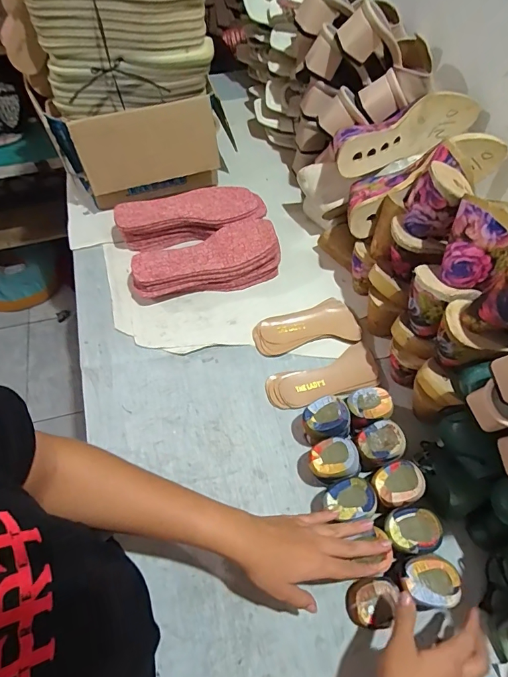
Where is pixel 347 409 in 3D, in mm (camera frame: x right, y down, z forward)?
(121, 91, 521)

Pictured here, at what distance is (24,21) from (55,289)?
111.5 cm

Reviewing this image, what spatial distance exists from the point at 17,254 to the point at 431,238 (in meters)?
1.510

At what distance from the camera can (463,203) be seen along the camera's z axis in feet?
1.414

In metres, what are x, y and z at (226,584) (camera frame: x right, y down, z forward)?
(-0.033, 0.295, 0.485)

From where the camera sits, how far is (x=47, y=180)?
1584 mm

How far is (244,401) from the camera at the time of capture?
1.965ft

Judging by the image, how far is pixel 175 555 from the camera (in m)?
0.494

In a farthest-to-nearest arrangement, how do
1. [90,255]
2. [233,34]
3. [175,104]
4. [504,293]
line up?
[233,34] → [90,255] → [175,104] → [504,293]

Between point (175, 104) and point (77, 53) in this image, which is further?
point (175, 104)

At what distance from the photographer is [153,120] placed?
0.656 m

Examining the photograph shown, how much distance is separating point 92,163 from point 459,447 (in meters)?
0.692

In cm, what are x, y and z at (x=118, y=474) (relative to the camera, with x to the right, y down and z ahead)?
(-12.4, 12.6, 37.2)

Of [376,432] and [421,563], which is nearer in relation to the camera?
[421,563]

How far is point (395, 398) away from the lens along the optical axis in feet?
1.970

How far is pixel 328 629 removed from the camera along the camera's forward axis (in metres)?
0.468

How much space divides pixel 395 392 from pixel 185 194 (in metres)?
0.485

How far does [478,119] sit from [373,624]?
70.9 centimetres

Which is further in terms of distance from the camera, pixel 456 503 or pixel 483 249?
pixel 456 503

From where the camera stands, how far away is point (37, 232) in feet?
4.651

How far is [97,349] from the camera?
2.051 ft

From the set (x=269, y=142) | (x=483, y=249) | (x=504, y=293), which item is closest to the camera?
(x=504, y=293)

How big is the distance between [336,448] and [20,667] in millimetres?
381
